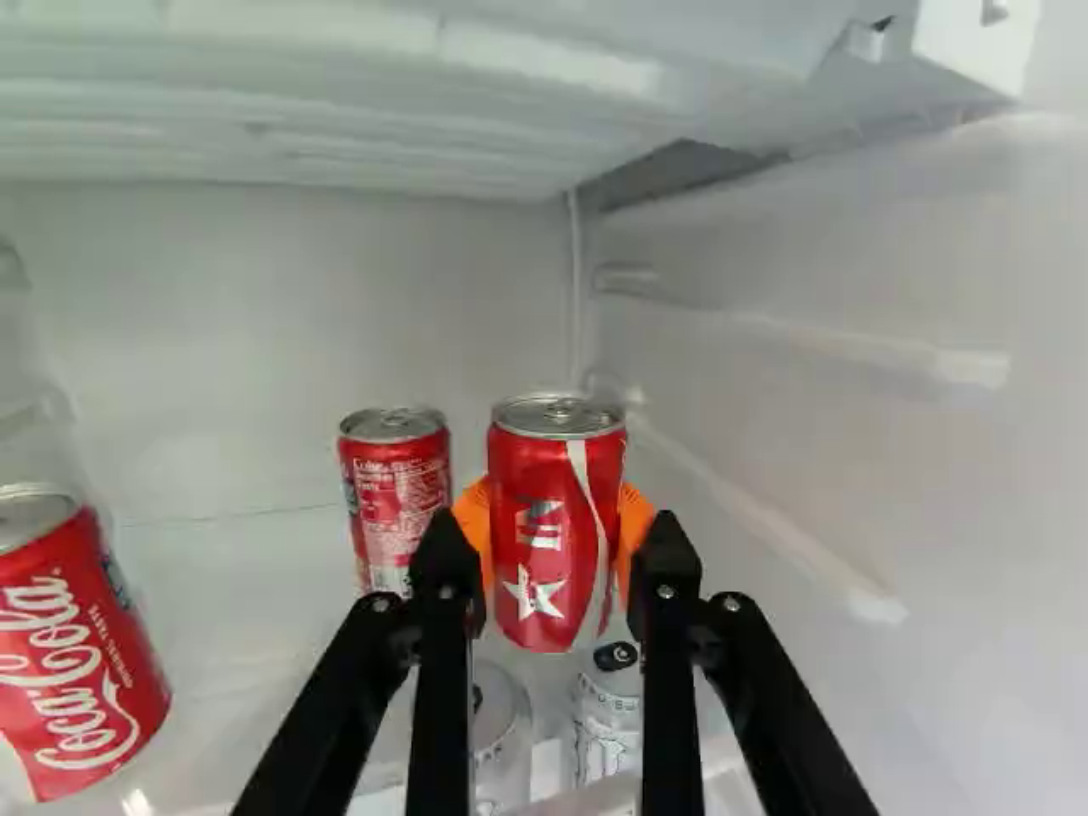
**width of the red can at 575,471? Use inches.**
2.0 inches.

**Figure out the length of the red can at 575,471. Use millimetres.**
104 millimetres.

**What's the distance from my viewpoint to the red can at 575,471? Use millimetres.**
143 millimetres.

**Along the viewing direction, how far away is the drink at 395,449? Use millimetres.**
201 millimetres.

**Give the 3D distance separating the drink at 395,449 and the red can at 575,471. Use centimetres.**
10.5 centimetres.

